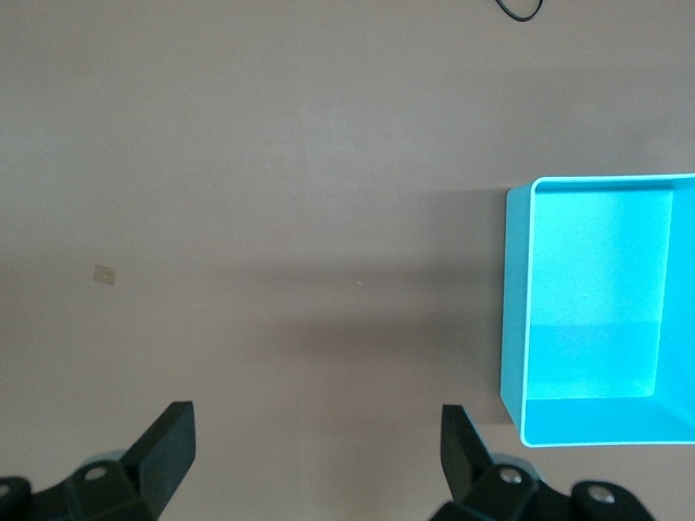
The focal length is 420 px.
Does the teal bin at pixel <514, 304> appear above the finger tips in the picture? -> Yes.
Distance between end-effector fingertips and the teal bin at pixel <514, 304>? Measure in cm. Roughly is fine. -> 42 cm.
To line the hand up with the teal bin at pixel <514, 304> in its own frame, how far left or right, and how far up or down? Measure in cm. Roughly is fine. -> 22 cm to the right, 4 cm down.
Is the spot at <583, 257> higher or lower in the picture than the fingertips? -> Higher.
